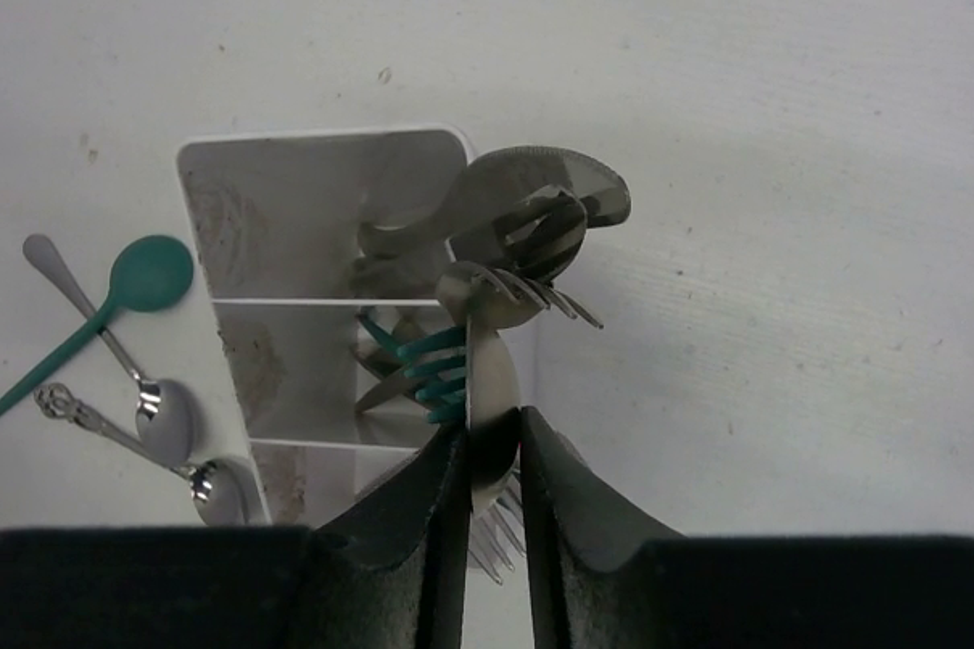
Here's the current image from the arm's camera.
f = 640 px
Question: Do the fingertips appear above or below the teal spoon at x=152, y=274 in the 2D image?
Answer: The fingertips appear below the teal spoon at x=152, y=274 in the 2D image.

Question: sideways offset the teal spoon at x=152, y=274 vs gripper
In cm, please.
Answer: Best guess: 18.8 centimetres to the left.

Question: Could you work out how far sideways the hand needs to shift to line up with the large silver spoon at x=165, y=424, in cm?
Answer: 17.6 centimetres to the left or so.

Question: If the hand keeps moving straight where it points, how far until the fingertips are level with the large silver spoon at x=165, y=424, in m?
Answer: Approximately 0.091 metres.

